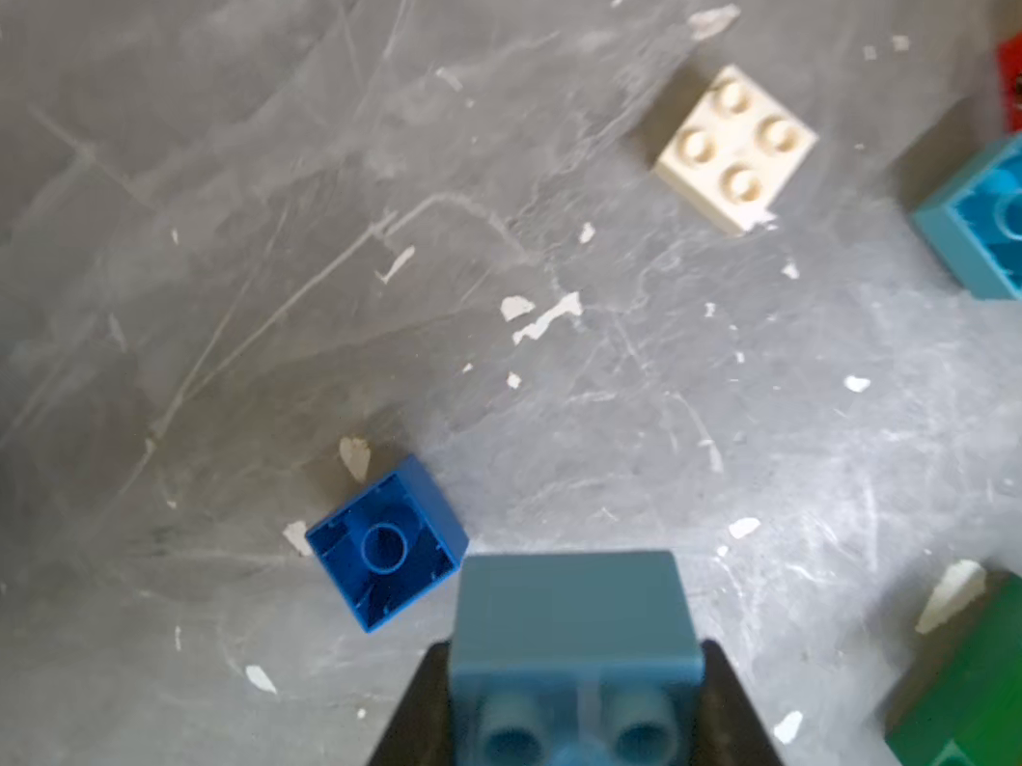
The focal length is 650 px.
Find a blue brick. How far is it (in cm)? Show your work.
Pixel: (575, 651)
Edge pixels: (453, 711), (694, 704)
Span in pixels = √((694 - 453)² + (711 - 704)²) = 241 px
Actual span ≈ 3.0 cm
Distance from the camera = focal length × actual span / span in pixels = 650 × 3.0 / 241 = 8.1 cm
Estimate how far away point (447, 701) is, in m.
0.080
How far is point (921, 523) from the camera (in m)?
0.199
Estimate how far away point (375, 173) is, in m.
0.199
